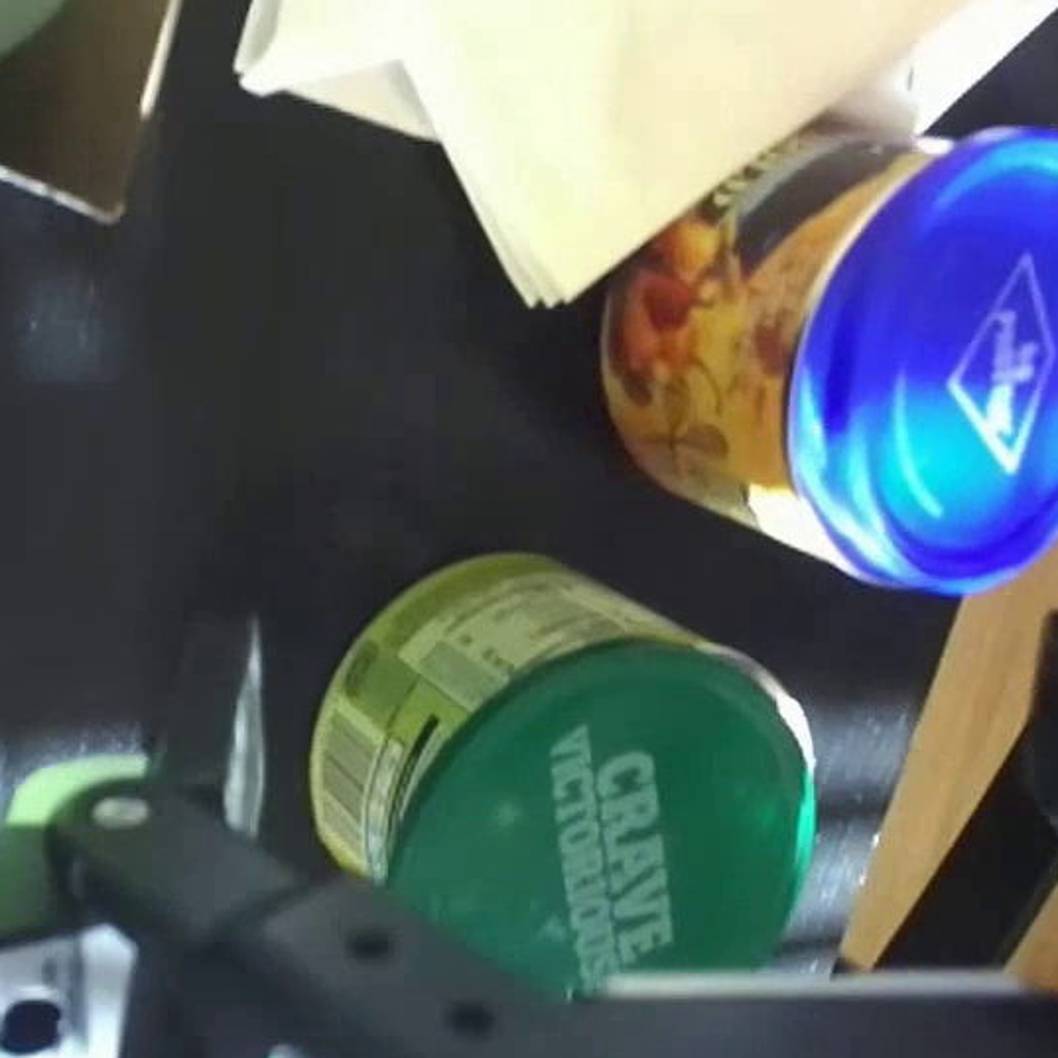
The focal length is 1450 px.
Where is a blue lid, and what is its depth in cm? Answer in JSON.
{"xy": [970, 359], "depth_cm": 26.8}
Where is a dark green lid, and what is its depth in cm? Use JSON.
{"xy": [603, 818], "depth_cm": 25.8}
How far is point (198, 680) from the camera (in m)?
0.138
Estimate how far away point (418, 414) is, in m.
0.294
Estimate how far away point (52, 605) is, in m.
0.270
